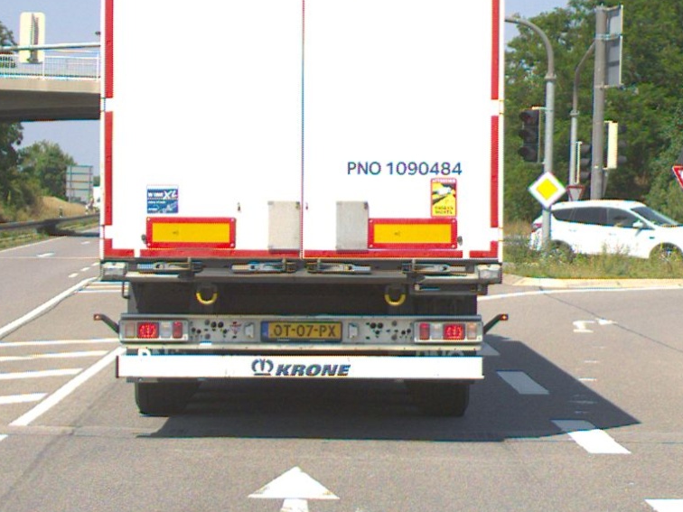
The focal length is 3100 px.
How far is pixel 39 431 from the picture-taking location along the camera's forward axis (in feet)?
66.4

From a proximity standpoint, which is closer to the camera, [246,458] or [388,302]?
[246,458]

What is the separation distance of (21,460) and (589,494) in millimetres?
3585

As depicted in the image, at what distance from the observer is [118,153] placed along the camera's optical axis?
19.3m

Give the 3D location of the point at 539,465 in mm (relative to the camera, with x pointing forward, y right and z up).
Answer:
(18963, 1214, -1276)

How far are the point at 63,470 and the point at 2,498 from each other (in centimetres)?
168

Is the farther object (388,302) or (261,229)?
(388,302)

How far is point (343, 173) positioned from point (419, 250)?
733mm

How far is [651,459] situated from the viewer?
1893 cm

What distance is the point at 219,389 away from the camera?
77.3 ft

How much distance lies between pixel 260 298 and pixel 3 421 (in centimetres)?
197

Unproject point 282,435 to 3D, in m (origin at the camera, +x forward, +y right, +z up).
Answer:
(20.05, -0.39, -1.16)

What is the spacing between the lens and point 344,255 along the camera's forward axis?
19.4 m

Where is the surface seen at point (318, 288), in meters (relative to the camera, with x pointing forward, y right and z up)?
(22.88, -0.17, -0.24)

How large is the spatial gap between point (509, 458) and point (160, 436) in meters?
2.42

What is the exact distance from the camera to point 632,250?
63.5m

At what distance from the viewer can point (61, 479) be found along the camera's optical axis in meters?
16.9

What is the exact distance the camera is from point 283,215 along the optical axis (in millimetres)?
19774

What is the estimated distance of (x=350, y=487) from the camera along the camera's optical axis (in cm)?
1676

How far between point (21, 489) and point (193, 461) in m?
2.55
